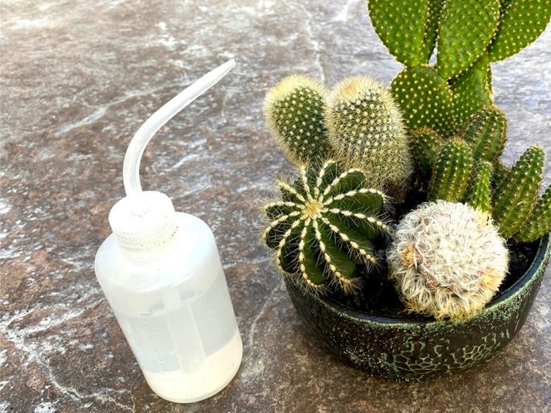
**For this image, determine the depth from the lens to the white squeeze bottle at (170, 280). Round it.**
51 cm

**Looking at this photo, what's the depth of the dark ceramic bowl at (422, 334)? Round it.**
52 cm

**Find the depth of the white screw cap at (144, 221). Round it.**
49 cm

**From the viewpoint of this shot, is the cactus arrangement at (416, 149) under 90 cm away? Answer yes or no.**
yes

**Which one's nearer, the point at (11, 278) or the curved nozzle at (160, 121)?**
the curved nozzle at (160, 121)

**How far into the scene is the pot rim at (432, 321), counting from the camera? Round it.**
51 cm

